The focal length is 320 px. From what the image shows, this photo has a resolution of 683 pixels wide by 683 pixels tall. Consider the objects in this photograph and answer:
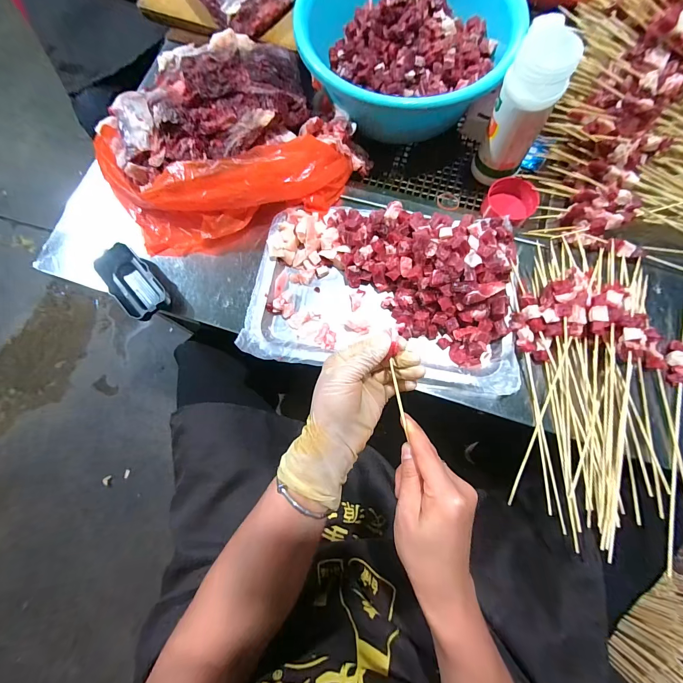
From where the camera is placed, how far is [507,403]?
14.56 inches

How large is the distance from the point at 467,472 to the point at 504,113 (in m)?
0.710

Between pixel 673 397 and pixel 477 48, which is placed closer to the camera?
pixel 673 397

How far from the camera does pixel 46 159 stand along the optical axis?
4.042 ft

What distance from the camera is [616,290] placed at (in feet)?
1.152

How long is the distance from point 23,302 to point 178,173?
3.799ft

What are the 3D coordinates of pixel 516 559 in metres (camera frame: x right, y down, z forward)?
(0.207, 0.258, 0.382)

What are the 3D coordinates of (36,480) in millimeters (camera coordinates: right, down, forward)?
(-834, 380, 884)

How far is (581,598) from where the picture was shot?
349 millimetres

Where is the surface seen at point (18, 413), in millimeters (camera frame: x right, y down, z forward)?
(-963, 215, 963)

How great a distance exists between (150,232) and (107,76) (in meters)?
0.448

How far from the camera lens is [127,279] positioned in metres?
0.426

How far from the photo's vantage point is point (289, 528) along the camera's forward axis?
0.271 meters

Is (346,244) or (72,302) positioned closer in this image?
(346,244)

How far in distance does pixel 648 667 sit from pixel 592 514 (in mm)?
350

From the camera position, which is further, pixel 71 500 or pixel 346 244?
pixel 71 500

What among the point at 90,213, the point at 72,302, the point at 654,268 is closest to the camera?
the point at 654,268

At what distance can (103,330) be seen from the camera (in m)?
1.002

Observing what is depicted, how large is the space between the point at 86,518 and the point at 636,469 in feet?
3.855

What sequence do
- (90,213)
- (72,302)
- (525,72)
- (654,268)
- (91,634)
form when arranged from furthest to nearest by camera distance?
1. (72,302)
2. (91,634)
3. (90,213)
4. (654,268)
5. (525,72)

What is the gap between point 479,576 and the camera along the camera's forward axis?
375mm

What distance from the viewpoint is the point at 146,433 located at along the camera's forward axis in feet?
3.098

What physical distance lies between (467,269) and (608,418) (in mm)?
221
